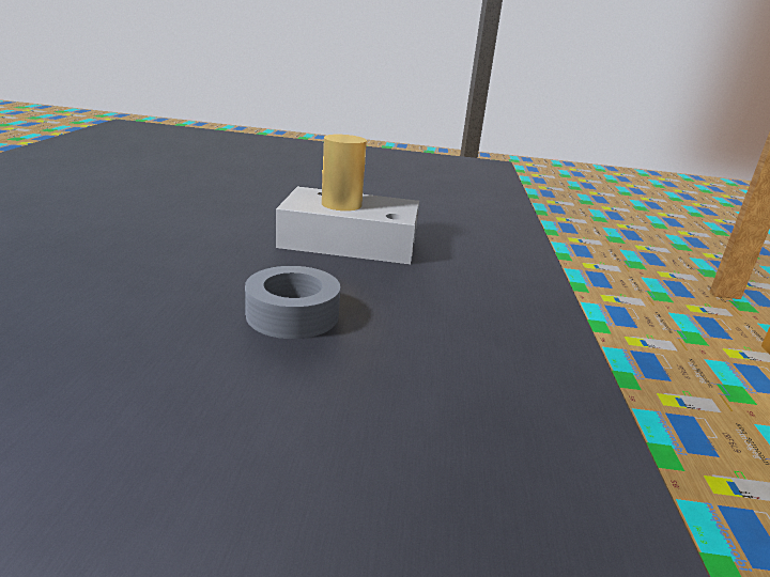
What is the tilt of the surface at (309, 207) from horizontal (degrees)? Around 2 deg.
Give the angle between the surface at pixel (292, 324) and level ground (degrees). Around 90 deg.
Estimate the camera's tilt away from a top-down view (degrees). Around 64 deg.
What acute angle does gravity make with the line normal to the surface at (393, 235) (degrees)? Around 90 deg.
